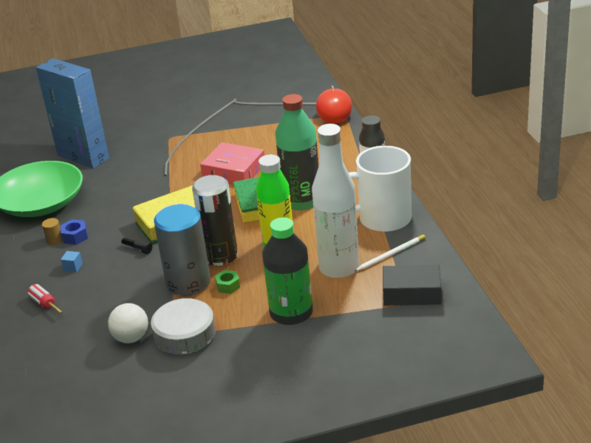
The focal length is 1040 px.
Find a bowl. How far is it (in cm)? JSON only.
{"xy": [38, 188], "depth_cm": 178.4}
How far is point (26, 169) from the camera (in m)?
1.791
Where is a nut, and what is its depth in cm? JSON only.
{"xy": [227, 281], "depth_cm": 150.4}
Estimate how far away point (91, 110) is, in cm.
178.6
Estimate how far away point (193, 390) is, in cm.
134.8
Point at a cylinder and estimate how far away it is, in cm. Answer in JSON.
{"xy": [52, 231], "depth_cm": 163.3}
